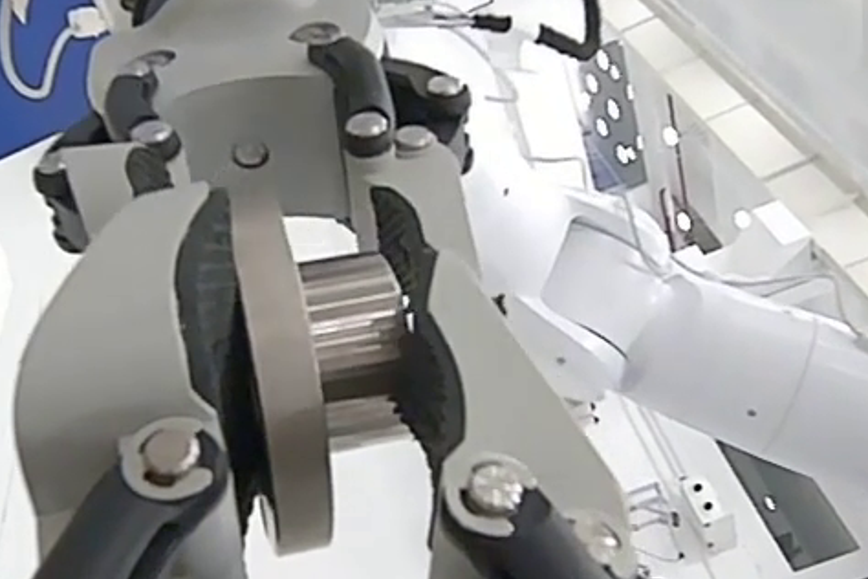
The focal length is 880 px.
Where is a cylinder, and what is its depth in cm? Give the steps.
Pixel: (354, 297)
Edges: (345, 256), (378, 436)
Apparent span = sqrt((378 - 345)^2 + (436 - 256)^2) = 183 px
Real span: about 2.7 cm
Depth = focal length * real span / apparent span = 880 * 2.7 / 183 = 13.0 cm
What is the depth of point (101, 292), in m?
0.111
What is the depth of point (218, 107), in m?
0.192
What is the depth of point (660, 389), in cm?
50.6
